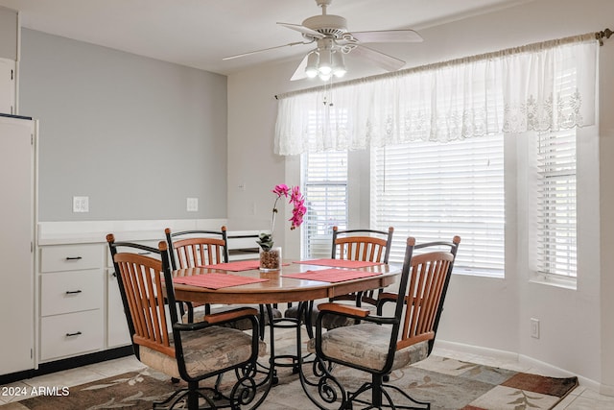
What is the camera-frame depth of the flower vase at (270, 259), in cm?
298.4
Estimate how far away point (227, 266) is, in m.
3.154
